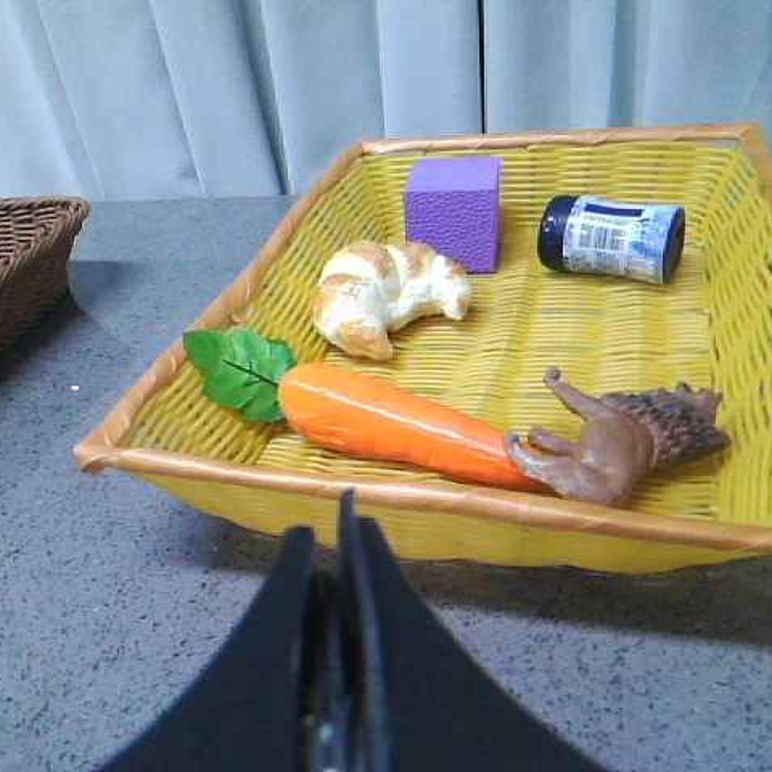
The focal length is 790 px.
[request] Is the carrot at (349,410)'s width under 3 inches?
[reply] Yes
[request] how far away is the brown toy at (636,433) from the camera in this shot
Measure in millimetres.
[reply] 332 millimetres
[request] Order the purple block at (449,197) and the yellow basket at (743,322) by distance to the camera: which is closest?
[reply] The yellow basket
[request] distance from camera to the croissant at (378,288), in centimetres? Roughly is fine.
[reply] 47 centimetres
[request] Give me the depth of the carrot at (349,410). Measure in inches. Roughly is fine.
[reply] 15 inches
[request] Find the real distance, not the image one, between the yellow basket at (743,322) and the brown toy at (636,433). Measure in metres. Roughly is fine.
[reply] 0.12 metres
